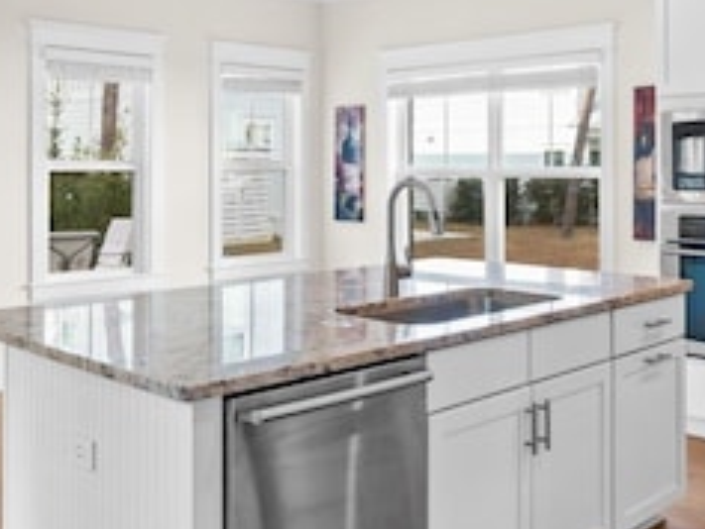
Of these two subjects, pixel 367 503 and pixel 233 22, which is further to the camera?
pixel 233 22

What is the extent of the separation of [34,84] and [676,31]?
368cm

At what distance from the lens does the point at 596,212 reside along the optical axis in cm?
555

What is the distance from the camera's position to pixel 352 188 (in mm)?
6927

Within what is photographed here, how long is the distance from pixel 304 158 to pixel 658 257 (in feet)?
10.4

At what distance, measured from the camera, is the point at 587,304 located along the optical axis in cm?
288

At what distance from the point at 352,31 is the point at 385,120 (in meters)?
0.79

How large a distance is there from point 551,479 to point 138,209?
4.06m

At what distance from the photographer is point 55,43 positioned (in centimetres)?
561

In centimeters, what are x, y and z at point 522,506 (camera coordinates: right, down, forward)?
(49, 68, 276)

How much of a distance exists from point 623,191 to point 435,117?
1576 millimetres

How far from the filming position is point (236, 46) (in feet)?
21.4

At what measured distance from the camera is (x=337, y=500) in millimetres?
2197

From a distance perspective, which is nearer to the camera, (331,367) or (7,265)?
(331,367)

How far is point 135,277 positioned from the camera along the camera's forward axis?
20.4 ft

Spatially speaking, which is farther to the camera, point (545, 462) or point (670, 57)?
point (670, 57)

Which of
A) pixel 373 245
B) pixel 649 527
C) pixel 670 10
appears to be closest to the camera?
pixel 649 527

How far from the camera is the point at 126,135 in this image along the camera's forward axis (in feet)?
20.2

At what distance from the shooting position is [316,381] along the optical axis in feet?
6.96

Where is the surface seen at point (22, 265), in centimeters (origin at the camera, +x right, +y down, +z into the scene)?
(-196, -1, 564)

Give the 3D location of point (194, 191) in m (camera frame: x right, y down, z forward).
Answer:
(-1.08, -0.52, 6.44)

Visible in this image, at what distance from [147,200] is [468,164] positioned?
2.16 metres

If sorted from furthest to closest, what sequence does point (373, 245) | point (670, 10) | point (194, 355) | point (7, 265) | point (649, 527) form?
1. point (373, 245)
2. point (7, 265)
3. point (670, 10)
4. point (649, 527)
5. point (194, 355)
